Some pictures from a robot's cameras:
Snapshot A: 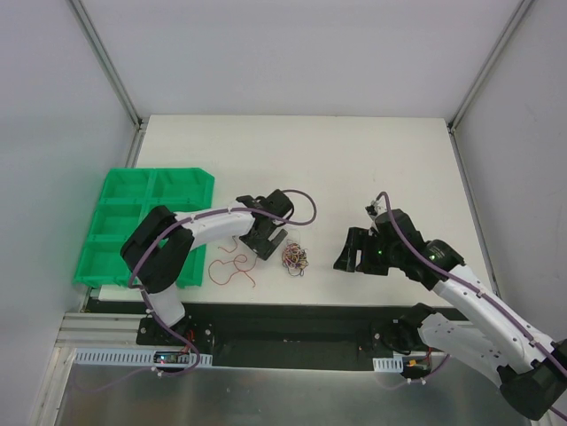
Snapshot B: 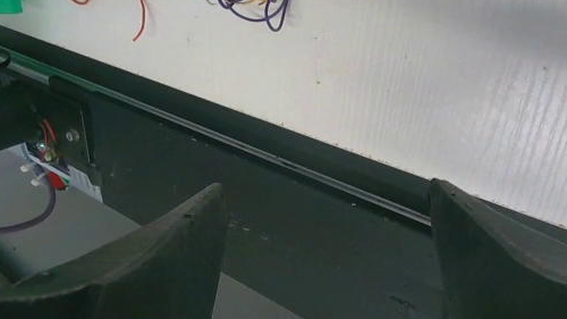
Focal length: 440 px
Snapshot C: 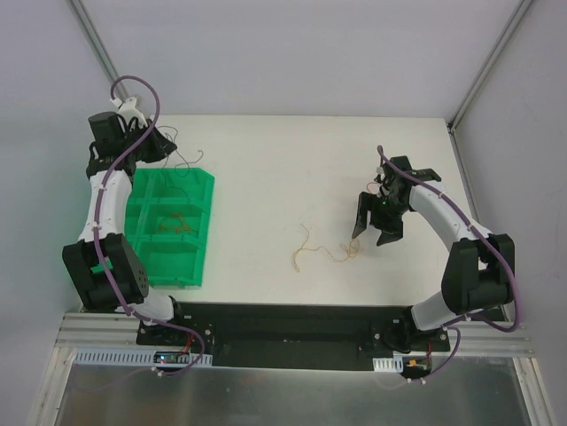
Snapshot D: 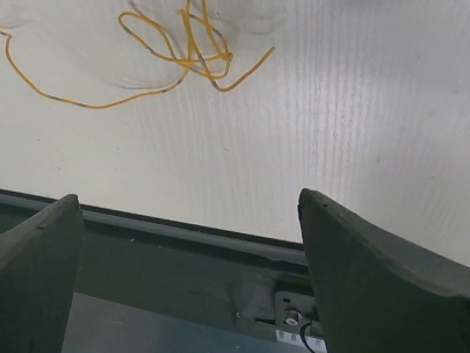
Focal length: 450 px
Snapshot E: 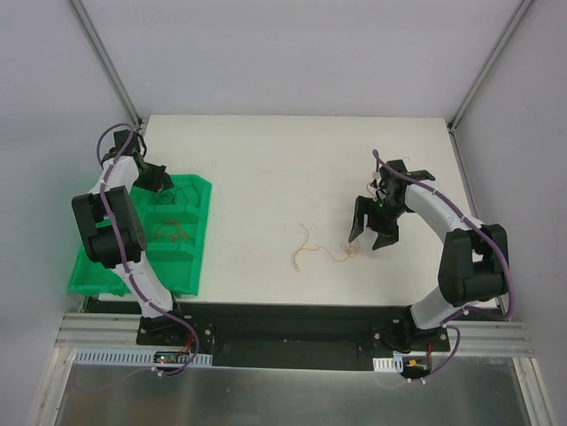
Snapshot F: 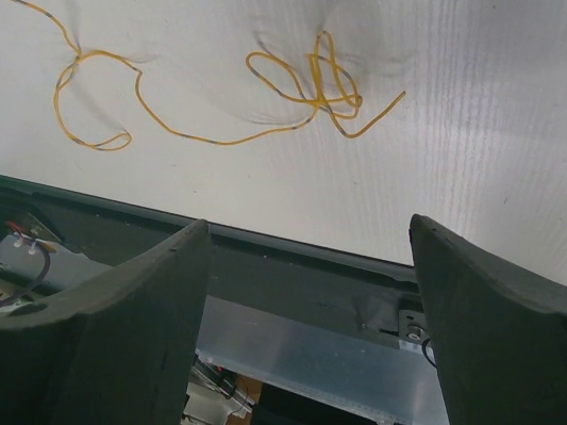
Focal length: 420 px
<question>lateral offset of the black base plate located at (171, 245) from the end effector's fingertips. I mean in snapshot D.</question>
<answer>left: 1.8 cm</answer>
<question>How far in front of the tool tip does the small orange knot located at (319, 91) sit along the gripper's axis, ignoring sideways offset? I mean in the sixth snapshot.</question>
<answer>7.2 cm</answer>
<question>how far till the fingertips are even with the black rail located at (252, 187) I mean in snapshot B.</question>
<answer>11.0 cm</answer>
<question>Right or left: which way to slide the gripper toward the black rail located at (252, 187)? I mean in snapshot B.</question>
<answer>left</answer>
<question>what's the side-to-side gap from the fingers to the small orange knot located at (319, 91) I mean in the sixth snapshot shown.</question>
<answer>right: 0.3 cm</answer>
